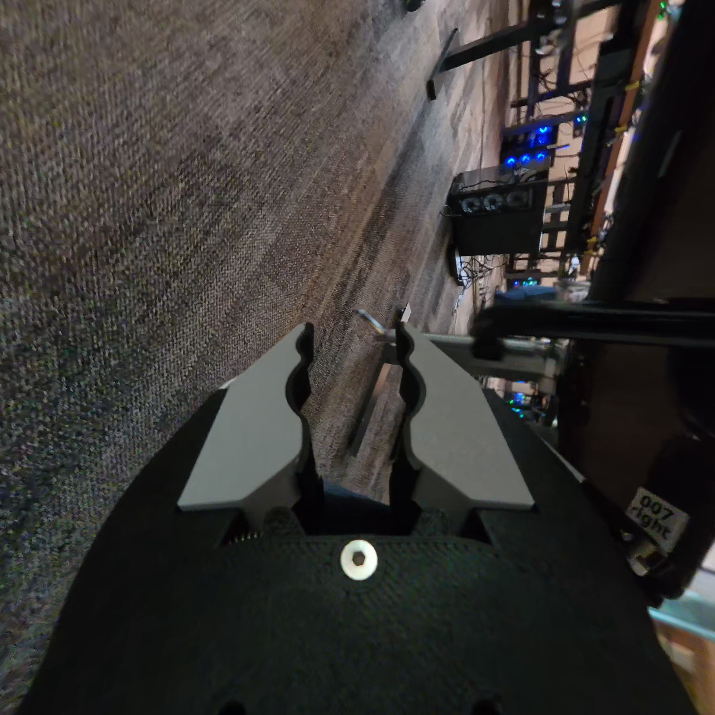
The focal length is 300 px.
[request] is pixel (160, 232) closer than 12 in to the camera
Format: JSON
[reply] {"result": false}
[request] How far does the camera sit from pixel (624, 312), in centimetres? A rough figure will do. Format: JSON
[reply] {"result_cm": 13}
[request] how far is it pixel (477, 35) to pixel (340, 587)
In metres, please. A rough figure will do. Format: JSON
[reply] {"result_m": 3.04}
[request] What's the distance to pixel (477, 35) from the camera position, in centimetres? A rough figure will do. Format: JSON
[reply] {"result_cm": 200}
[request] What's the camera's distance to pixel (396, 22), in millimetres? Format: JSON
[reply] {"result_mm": 1056}
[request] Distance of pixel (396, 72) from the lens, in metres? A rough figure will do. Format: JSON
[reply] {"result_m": 1.10}
